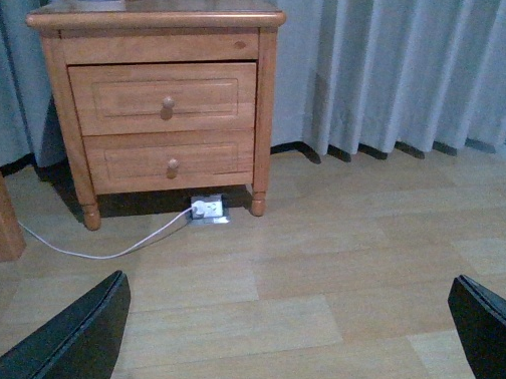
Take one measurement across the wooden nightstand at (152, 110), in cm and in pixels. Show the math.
Real span ≈ 43.5 cm
Endpoints: (58, 115), (272, 104)
Apparent span = √((272 − 58)² + (115 − 104)²) = 214 px
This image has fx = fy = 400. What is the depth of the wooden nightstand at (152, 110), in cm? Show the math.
Depth = focal length × real span ÷ apparent span = 400 × 43.5 ÷ 214 = 81.3 cm
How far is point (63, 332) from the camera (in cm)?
7.6
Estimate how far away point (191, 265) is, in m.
0.886
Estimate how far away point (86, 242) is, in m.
0.944
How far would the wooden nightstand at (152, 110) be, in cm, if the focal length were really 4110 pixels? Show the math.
Depth = focal length × real span ÷ apparent span = 4110 × 43.5 ÷ 214 = 835.4 cm
